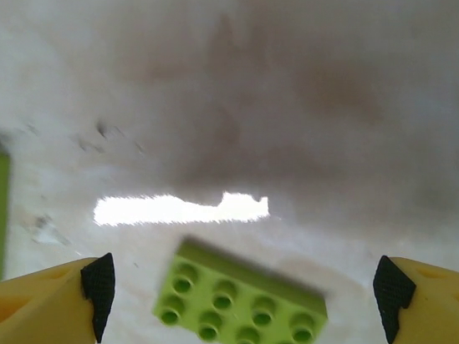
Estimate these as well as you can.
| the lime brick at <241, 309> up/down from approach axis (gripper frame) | 40 mm down |
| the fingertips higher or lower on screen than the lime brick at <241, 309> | higher |
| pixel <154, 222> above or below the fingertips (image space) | above |
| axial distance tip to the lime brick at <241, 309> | 20 mm |
